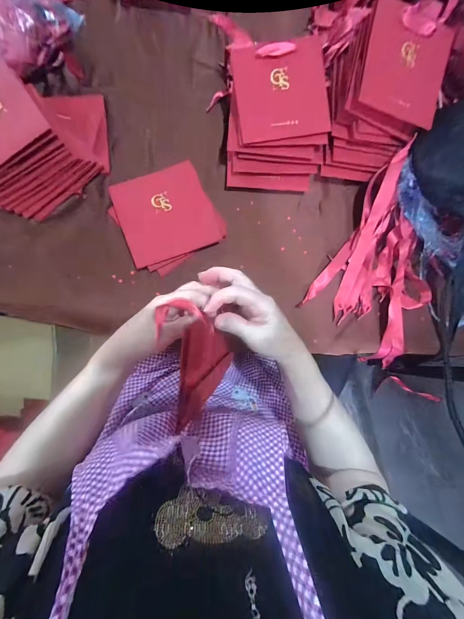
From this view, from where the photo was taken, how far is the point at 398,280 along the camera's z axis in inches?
17.59

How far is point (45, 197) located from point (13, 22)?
0.820 feet

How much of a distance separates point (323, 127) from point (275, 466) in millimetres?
479

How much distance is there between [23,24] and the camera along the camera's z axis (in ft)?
1.286

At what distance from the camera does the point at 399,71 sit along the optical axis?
402 mm

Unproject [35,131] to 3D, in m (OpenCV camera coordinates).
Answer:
(-0.262, -0.238, 0.356)

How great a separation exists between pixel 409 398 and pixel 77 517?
1.011 m

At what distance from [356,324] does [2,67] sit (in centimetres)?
63.2

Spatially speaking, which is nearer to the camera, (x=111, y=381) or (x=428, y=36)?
(x=111, y=381)

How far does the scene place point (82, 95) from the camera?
43.7 centimetres

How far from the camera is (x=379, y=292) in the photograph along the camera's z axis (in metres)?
0.457

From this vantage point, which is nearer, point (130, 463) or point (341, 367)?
point (130, 463)

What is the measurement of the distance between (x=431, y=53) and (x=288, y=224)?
319mm

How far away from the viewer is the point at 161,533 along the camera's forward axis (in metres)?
0.201

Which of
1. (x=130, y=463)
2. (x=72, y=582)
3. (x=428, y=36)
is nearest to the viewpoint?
(x=72, y=582)

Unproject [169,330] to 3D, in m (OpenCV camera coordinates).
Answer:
(-0.071, 0.024, 0.302)

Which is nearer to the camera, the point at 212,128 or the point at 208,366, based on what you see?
the point at 208,366

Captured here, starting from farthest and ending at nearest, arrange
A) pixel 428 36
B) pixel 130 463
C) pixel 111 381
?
pixel 428 36 > pixel 111 381 > pixel 130 463

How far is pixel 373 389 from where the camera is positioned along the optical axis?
0.913m

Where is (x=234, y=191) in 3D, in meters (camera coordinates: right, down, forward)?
(0.004, -0.202, 0.457)

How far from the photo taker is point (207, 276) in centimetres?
32.4

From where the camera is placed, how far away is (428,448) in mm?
858

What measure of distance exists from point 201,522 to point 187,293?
22.1 cm
